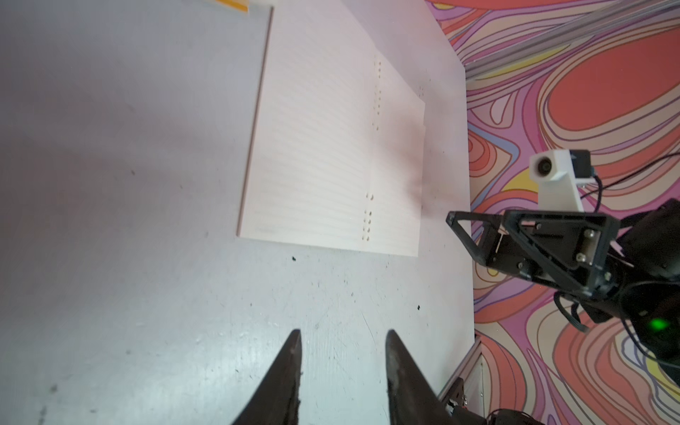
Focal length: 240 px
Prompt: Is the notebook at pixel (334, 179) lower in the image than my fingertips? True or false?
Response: False

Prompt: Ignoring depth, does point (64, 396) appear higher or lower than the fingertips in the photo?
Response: Lower

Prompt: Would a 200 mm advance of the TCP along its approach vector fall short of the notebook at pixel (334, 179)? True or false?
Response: False

